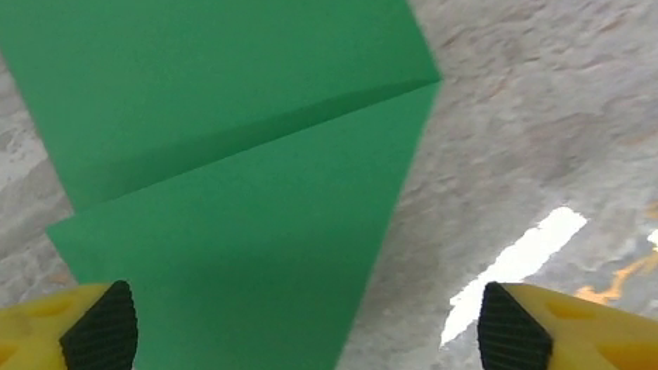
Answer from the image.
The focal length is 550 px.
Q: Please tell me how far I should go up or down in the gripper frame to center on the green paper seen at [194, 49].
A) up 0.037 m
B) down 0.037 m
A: A)
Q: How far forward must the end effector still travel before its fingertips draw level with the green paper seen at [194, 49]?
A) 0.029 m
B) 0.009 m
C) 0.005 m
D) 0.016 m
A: A)
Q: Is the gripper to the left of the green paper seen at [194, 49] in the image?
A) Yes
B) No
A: B)
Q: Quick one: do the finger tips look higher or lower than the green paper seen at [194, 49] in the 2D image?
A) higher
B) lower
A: B)
